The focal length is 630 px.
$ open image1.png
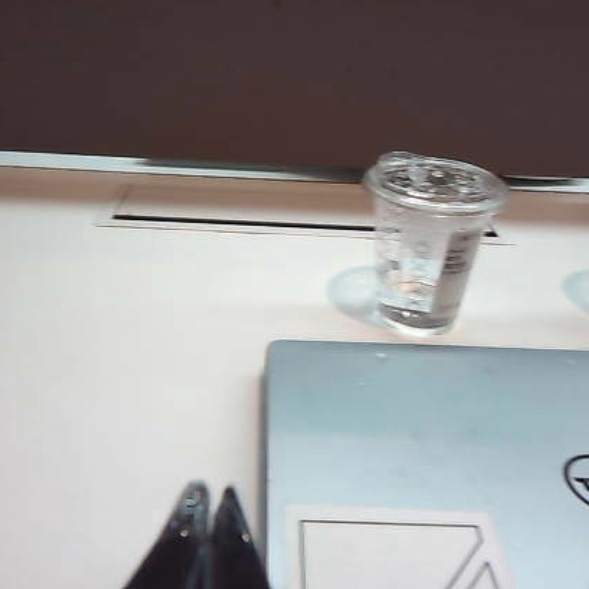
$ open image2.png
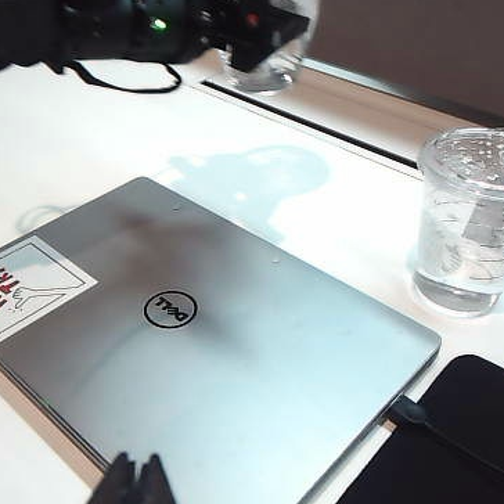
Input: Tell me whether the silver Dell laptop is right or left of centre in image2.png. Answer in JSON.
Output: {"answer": "left"}
